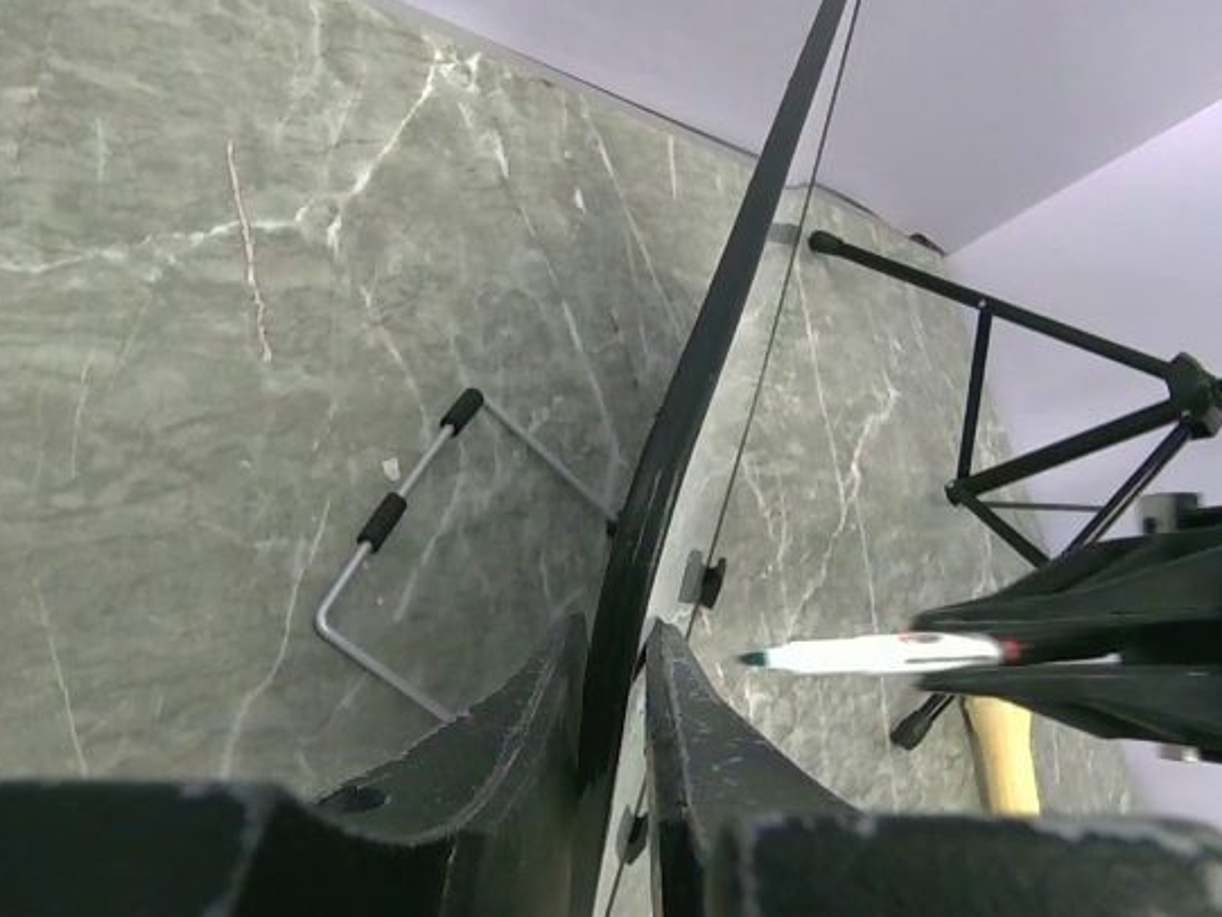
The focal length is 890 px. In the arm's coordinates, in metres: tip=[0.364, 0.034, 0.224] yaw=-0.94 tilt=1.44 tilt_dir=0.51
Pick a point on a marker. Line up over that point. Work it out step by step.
Marker: pixel (913, 651)
Going straight down, the gripper lands at: (199, 823)
Gap right in the image ≈ 0.101 m
Gap up in the image ≈ 0.028 m
Image right, in the arm's axes = (cos(yaw), sin(yaw)) = (cos(-0.94), sin(-0.94)) = (0.590, -0.808)
Image up, in the arm's axes = (-sin(yaw), cos(yaw)) = (0.808, 0.590)
Move = gap right * image right + gap up * image up = 0.101 * (0.590, -0.808) + 0.028 * (0.808, 0.590) = (0.082, -0.065) m
Target = tip + move = (0.364, 0.034) + (0.082, -0.065) = (0.446, -0.031) m
Length of the move = sqrt(0.082^2 + (-0.065)^2) = 0.105 m
Lined up to begin with (within 0.02 m)? 0.105 >= 0.02, so no
